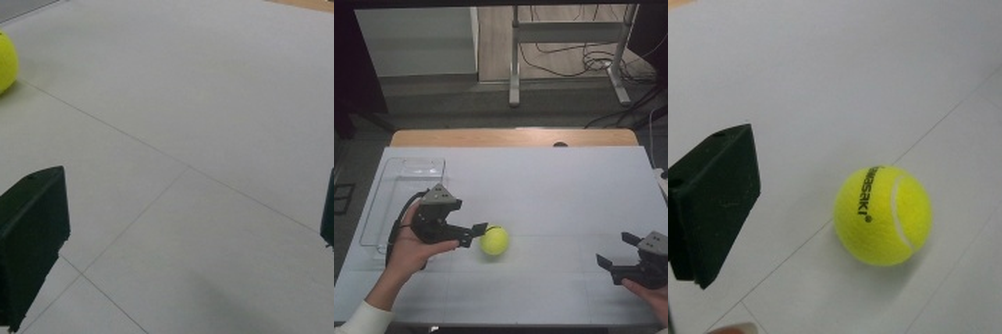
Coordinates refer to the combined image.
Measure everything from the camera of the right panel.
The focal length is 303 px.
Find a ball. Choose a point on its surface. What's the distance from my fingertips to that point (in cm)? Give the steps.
Where the fingertips would meet: at (877, 153), depth ≈ 10.8 cm
Ball: at (884, 216), depth ≈ 17.8 cm
Ahead = object depth - fingertip depth = 17.8 - 10.8 = 7.0 cm
Right of the fingertips ≈ 0.7 cm
Down from the fingertips ≈ 3.4 cm
Total distance = √(ahead² + right² + down²) = √(7.0² + 0.7² + 3.4²) = 7.8 cm
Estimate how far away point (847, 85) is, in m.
0.313
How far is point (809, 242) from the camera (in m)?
0.223
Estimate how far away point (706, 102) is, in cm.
27.2
